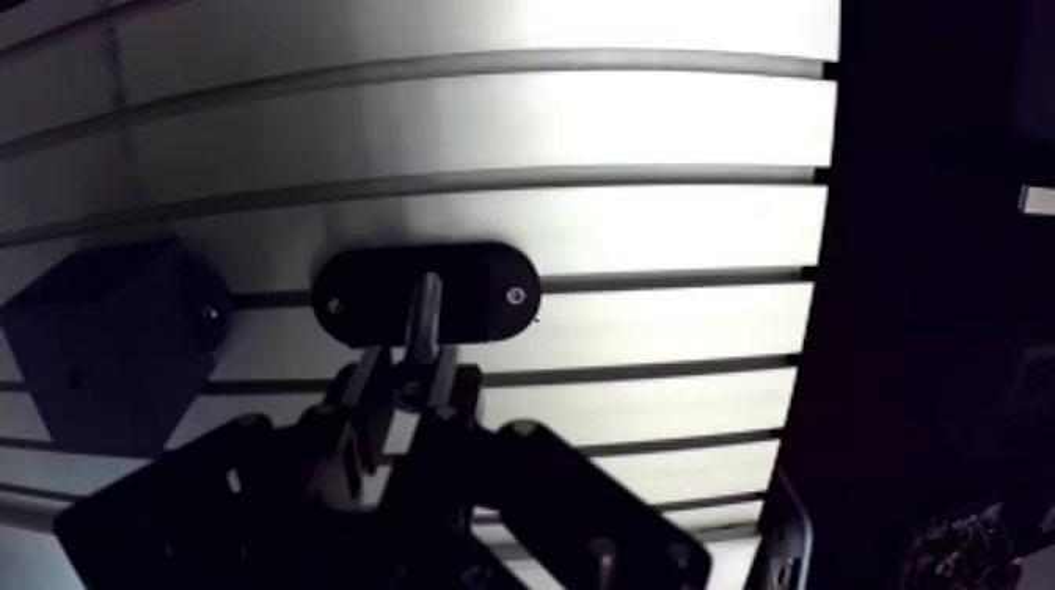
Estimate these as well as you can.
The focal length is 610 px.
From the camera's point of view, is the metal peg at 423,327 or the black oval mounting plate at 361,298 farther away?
The black oval mounting plate.
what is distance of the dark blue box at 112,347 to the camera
About 20.5 centimetres.
